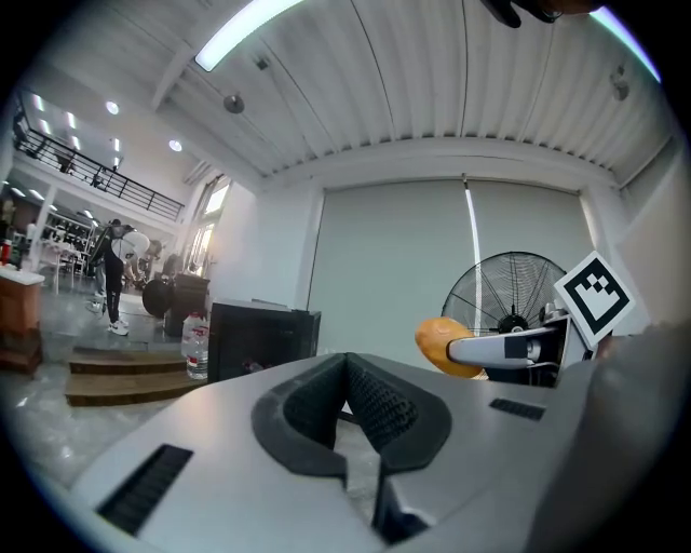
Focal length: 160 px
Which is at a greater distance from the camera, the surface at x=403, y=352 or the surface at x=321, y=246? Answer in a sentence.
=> The surface at x=321, y=246 is further away.
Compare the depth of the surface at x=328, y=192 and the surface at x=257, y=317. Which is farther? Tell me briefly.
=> The surface at x=328, y=192, I'd say.
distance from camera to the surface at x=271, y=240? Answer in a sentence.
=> Its depth is about 2.18 metres.
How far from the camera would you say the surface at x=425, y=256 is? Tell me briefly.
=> Maybe 1.61 metres.
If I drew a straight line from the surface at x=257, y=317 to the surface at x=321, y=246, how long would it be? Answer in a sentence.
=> My estimate is 1.59 metres.
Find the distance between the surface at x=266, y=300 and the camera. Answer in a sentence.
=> It's about 2.00 metres away.
